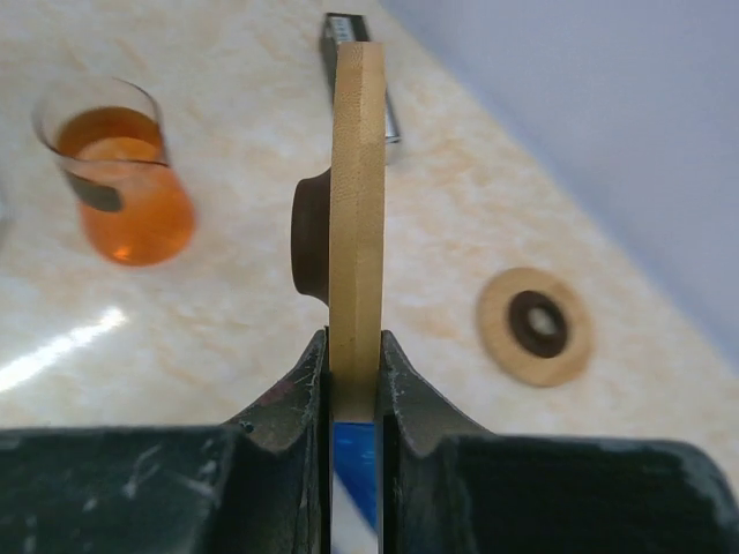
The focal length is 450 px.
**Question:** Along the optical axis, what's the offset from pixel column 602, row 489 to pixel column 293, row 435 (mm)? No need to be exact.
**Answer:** 39

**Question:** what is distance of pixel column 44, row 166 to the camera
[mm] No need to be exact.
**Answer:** 399

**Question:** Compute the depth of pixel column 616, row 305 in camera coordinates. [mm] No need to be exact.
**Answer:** 483

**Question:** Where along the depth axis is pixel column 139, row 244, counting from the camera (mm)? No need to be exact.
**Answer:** 365

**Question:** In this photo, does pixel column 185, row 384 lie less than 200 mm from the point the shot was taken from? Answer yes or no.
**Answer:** no

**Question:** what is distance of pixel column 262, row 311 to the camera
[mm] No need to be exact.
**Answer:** 391

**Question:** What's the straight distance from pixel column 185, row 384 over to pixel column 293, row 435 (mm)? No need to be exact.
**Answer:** 316

